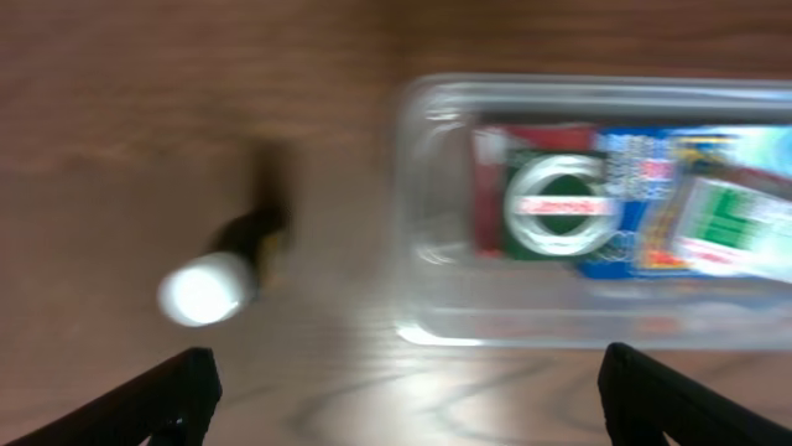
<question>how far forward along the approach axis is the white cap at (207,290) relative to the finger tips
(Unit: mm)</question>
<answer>Around 82 millimeters to go.</answer>
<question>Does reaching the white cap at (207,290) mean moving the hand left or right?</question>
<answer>Left, I think.</answer>
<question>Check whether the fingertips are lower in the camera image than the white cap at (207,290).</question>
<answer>Yes.</answer>
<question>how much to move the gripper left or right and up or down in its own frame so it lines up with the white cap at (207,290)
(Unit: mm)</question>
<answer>Go 88 millimeters left and 37 millimeters down.</answer>
